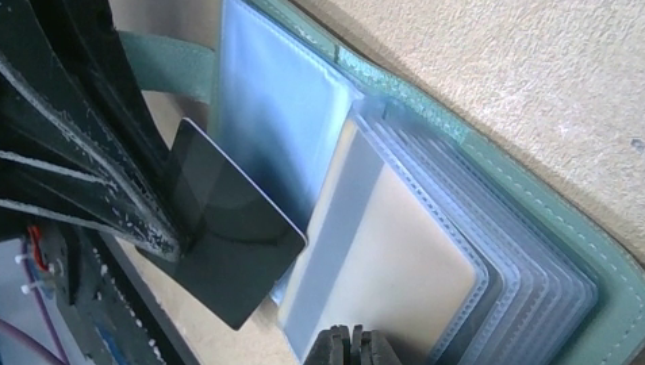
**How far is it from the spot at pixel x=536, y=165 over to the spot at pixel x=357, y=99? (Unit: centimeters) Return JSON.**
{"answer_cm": 4.8}

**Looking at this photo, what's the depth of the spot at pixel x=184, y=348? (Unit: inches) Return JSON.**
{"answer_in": 13.3}

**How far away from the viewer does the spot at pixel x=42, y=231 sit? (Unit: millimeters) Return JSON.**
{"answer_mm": 469}

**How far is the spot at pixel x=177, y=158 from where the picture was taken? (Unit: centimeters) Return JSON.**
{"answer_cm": 19.6}

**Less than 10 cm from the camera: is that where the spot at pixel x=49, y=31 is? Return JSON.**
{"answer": false}

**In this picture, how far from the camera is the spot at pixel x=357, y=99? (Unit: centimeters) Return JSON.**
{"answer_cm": 14.9}

